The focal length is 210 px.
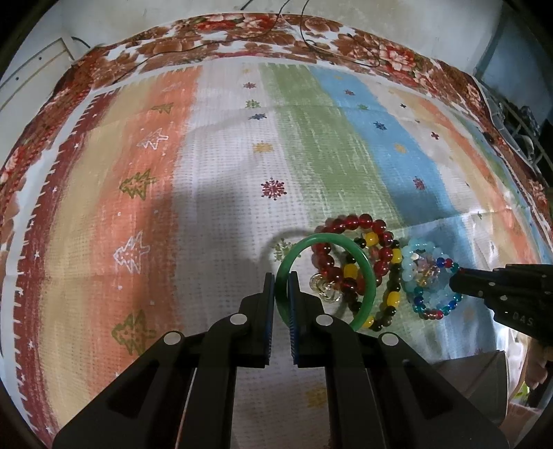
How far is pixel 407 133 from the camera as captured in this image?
0.29 m

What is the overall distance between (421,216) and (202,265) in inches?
9.16

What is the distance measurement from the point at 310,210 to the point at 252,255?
0.07 m

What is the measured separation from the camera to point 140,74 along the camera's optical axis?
0.30 m

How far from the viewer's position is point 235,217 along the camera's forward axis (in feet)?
0.57

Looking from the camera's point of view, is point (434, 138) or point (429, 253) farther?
point (434, 138)

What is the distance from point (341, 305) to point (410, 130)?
1.094 ft

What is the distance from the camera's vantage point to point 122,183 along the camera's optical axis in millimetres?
174

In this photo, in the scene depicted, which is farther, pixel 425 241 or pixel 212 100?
pixel 212 100

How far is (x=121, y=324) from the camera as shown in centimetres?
11.8

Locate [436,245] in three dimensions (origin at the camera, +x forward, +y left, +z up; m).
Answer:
(0.191, -0.175, -0.020)

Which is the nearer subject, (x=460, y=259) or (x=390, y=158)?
(x=460, y=259)

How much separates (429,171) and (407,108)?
22.6cm

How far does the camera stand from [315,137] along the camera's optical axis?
0.24 metres

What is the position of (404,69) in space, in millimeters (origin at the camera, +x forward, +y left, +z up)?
(527, -471, 600)

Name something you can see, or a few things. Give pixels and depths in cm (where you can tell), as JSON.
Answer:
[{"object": "green bangle", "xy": [366, 273]}, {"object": "yellow-and-dark bead bracelet", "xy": [394, 297]}, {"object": "red bead bracelet", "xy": [349, 225]}, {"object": "striped cloth", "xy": [225, 207], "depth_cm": 17.7}]

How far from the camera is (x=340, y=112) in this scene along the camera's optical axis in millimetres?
280

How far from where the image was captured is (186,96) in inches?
10.21
